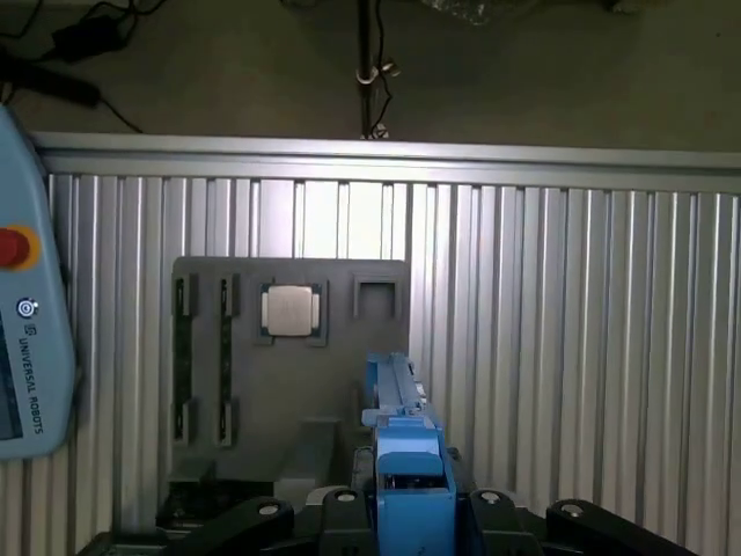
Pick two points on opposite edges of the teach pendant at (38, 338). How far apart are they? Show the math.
Actual size ≈ 24.8 cm
Endpoints: (38, 156), (38, 456)
Apparent size = 456 - 156 = 300 px
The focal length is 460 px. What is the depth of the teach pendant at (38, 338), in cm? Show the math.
Depth = focal length * actual size / apparent size = 460 * 24.8 / 300 = 38.0 cm
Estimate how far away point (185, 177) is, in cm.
40.5
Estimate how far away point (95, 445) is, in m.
0.40
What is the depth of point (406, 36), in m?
1.24
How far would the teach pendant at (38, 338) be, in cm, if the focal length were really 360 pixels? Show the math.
Depth = focal length * actual size / apparent size = 360 * 24.8 / 300 = 29.8 cm
